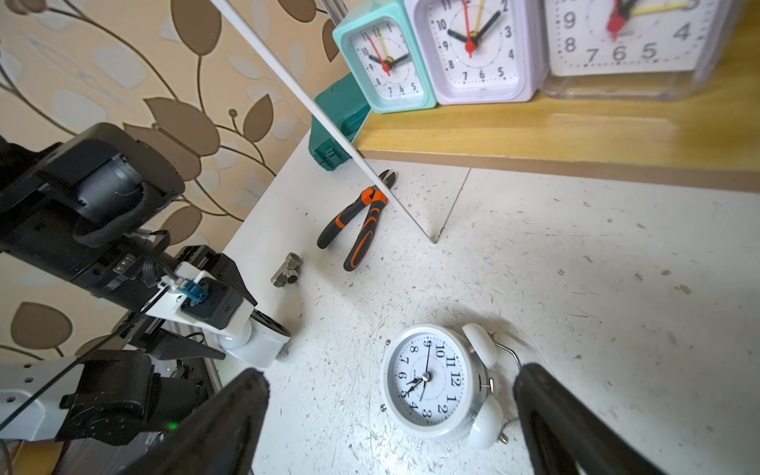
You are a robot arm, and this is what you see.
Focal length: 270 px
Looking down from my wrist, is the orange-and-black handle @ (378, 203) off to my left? yes
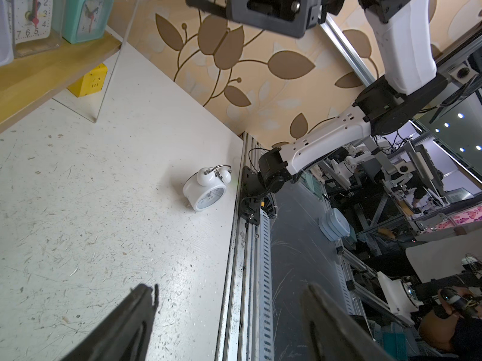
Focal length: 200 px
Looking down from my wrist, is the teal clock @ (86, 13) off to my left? yes
